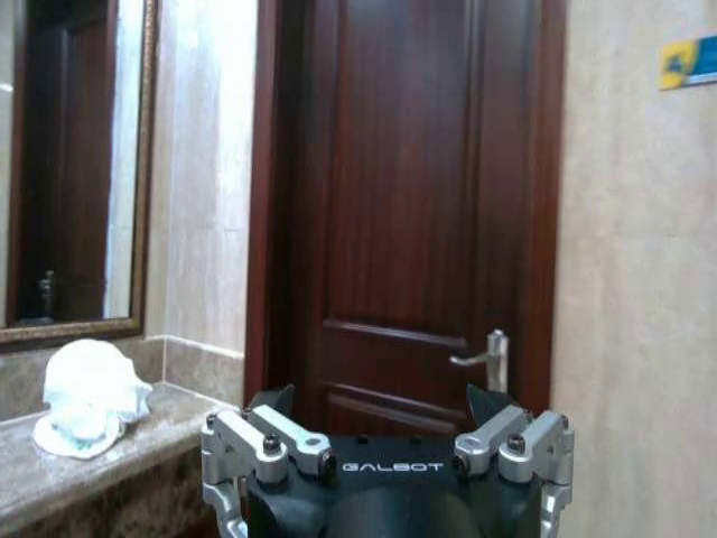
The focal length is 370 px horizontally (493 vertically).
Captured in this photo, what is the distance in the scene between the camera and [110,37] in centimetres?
138.7

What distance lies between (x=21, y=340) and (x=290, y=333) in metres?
0.652

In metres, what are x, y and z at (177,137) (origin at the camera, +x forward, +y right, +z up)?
(1.232, -0.632, 0.358)

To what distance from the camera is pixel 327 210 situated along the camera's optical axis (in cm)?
107.7

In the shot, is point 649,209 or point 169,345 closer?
point 649,209

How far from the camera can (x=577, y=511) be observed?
719mm

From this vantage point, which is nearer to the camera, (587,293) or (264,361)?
(587,293)

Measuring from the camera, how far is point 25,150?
160.4cm

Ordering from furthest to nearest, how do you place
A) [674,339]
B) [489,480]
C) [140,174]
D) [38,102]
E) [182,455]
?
[38,102]
[140,174]
[182,455]
[674,339]
[489,480]

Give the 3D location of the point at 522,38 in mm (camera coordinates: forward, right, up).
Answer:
(846, 378, 421)

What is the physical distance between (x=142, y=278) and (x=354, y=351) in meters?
0.689

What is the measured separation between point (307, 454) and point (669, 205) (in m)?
0.835

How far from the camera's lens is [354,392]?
1.030m

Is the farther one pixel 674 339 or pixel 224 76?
pixel 224 76

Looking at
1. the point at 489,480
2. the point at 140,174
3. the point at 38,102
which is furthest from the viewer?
the point at 38,102

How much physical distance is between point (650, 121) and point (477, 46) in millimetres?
394

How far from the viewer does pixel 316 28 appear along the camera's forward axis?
1103 mm

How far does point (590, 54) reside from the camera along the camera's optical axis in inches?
29.13

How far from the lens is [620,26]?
721mm

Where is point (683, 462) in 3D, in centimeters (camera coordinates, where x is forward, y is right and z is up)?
(66.1, 59.2, -25.6)

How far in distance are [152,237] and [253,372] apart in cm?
50.8

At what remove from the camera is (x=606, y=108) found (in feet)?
2.382

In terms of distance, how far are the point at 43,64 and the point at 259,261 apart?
149.0 cm
